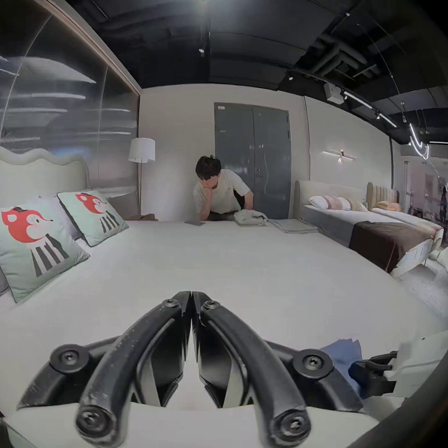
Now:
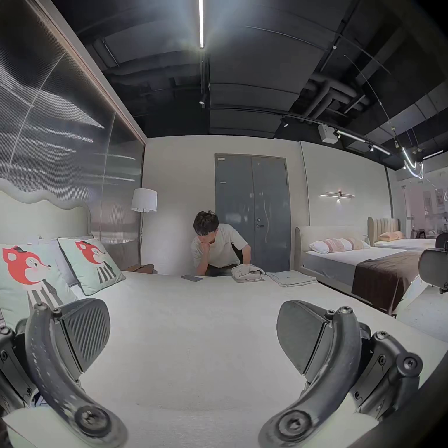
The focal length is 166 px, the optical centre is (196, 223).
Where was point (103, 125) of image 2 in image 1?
[95, 80]
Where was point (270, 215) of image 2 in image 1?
[271, 167]
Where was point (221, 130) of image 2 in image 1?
[221, 79]
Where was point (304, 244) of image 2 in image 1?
[304, 197]
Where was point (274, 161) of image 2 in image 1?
[277, 113]
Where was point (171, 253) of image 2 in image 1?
[171, 203]
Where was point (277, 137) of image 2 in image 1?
[281, 90]
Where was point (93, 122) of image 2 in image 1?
[84, 78]
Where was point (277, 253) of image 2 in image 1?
[276, 205]
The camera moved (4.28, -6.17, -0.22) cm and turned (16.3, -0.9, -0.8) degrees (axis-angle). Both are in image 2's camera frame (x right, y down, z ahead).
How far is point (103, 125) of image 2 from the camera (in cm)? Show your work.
Same point in image 1: (95, 80)
Lens distortion: too large to triangulate
Depth by eye ≈ 162.7 cm
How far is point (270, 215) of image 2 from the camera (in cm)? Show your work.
Same point in image 1: (271, 167)
Lens distortion: too large to triangulate
Depth by eye ≈ 283.5 cm
